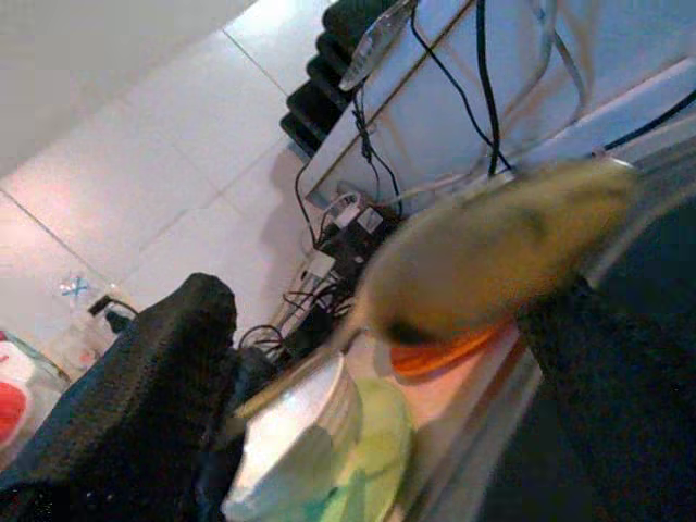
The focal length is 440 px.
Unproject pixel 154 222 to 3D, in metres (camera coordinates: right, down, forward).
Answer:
(-0.370, -0.065, 0.845)

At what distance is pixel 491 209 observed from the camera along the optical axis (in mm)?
82

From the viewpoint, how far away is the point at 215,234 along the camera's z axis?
878 mm

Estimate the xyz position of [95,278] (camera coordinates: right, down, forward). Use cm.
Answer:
(-45.8, 4.2, 79.6)

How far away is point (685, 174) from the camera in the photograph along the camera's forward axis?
11.94 inches

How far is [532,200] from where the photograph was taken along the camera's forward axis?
79mm

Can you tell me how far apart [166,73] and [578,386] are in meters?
1.013

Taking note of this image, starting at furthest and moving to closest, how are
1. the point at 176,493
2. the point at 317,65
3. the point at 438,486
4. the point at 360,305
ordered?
1. the point at 317,65
2. the point at 438,486
3. the point at 360,305
4. the point at 176,493

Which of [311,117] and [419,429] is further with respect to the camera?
[311,117]

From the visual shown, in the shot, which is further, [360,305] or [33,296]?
[33,296]

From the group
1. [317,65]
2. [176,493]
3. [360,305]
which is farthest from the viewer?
[317,65]

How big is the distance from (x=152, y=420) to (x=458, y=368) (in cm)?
30.8

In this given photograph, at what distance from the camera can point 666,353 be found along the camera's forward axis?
64 millimetres

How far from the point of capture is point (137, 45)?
897 millimetres

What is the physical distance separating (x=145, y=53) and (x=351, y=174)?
1.694 ft

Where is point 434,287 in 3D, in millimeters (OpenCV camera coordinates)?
(18, 7, 91)

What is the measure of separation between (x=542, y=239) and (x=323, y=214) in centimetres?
79.9

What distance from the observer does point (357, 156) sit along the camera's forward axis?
2.375 feet

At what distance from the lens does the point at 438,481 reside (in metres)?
0.260

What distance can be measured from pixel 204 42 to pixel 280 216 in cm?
41.7

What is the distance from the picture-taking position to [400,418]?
327mm

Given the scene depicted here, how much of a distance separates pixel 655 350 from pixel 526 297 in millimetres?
23
